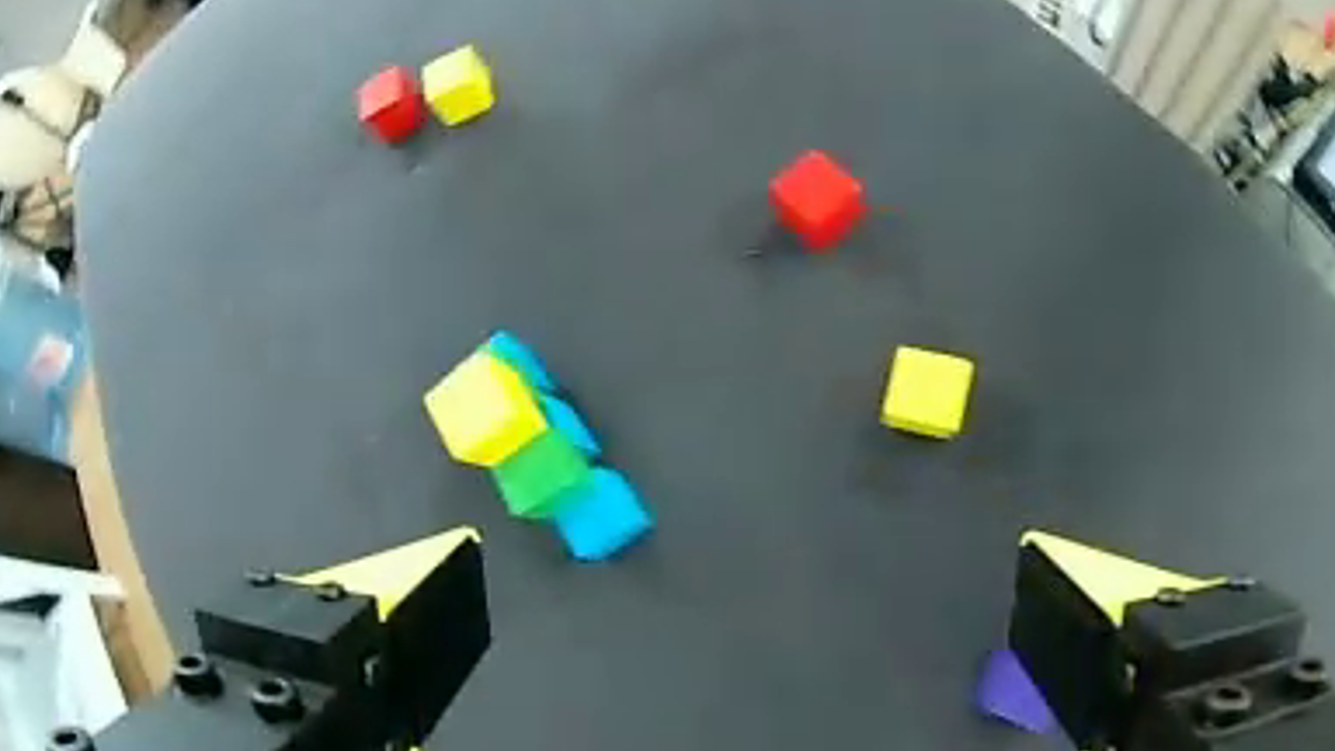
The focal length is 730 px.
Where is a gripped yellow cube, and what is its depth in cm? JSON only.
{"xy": [484, 408], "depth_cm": 26.4}
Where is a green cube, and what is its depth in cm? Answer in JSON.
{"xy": [547, 467], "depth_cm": 28.1}
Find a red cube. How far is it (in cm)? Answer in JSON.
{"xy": [818, 199], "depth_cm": 33.7}
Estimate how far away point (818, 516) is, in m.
0.315
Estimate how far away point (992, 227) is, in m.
0.351
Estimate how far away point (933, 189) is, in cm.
36.3
